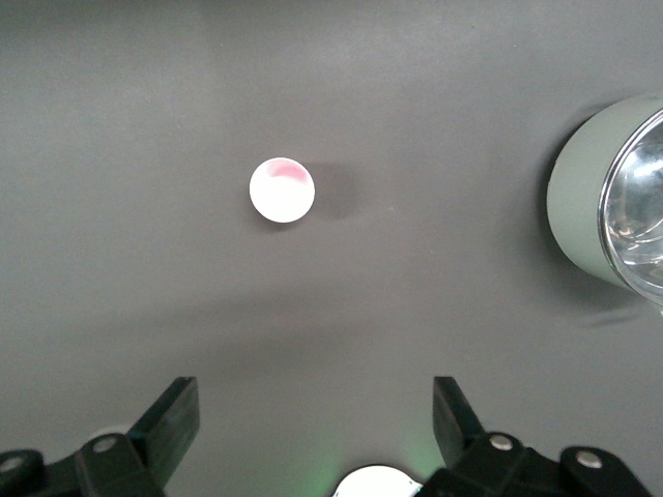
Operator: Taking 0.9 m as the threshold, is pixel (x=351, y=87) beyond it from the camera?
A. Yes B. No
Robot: B.
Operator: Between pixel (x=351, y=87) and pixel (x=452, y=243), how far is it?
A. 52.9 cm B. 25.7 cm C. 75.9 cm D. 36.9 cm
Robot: B.
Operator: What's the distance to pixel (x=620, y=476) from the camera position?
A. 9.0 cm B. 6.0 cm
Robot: A.
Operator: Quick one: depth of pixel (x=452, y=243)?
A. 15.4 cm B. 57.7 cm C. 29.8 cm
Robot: B.
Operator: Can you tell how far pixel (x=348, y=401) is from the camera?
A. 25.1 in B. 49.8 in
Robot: A.
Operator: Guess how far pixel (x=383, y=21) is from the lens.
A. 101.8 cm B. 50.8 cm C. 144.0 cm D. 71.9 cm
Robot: B.
